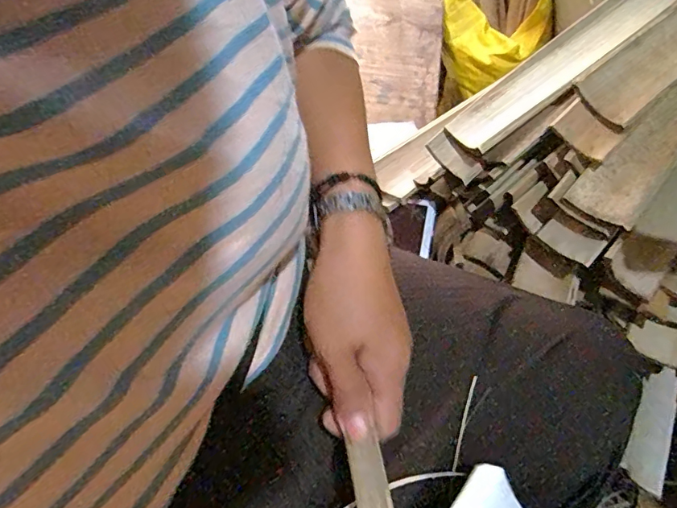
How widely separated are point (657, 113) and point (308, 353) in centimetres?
43.2

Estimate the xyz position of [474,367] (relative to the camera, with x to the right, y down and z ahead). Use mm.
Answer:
(111, 91, 390)

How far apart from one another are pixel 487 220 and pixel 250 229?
43.0 centimetres

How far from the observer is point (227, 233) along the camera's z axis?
221 millimetres

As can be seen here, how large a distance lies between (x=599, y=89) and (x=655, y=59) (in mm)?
79

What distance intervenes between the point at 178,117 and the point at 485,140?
1.296ft

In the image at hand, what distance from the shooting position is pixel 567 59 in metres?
0.507

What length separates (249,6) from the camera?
0.706ft

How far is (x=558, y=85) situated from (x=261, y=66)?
39.8cm

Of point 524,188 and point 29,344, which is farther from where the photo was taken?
point 524,188

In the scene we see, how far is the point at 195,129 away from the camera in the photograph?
19.4cm

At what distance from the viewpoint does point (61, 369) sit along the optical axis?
176mm

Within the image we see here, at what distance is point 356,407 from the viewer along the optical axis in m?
0.295

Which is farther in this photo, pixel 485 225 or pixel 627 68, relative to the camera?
pixel 485 225

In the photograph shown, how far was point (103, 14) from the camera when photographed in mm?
166

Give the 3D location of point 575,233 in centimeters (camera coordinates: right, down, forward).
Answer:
(26.0, -2.1, 50.2)

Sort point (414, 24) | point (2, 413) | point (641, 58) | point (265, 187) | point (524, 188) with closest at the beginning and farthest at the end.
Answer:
point (2, 413) → point (265, 187) → point (641, 58) → point (524, 188) → point (414, 24)

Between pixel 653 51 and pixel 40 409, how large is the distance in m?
0.587

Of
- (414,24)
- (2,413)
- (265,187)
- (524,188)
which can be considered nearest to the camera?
(2,413)

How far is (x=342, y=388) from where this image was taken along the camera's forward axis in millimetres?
294

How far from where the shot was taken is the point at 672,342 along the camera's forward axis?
0.489 metres

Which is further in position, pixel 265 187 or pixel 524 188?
pixel 524 188

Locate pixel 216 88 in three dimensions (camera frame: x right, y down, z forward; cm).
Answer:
(-4.8, -6.7, 20.3)
